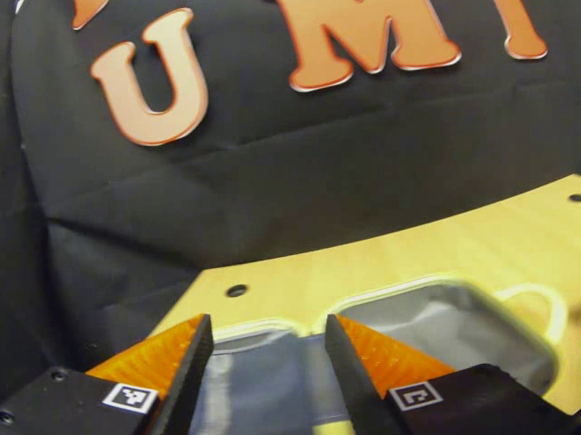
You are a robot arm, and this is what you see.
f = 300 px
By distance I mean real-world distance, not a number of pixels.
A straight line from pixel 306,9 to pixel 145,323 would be 97.2 cm long.
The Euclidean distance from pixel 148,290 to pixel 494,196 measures 96.9 cm.
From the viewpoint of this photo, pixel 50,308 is 54.7 cm away.
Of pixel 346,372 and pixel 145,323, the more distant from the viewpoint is pixel 145,323.
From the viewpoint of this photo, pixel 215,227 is 68.8 cm away.
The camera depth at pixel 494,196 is 60.4 cm.
